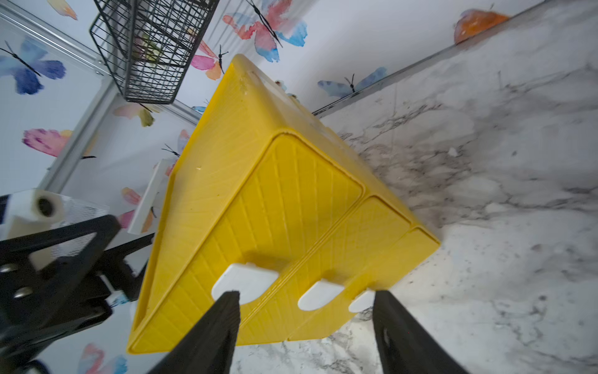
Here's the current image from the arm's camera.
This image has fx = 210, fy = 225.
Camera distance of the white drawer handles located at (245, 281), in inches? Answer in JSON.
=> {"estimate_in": 5.3}
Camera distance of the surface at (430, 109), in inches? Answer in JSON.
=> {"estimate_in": 11.4}
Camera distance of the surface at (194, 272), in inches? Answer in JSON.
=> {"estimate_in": 4.8}
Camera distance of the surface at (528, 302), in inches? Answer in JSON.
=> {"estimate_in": 6.6}
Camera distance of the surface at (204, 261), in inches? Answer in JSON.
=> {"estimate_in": 4.8}
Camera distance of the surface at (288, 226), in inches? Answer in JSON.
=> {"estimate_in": 5.0}
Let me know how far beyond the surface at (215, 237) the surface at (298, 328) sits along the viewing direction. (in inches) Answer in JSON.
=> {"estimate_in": 4.2}
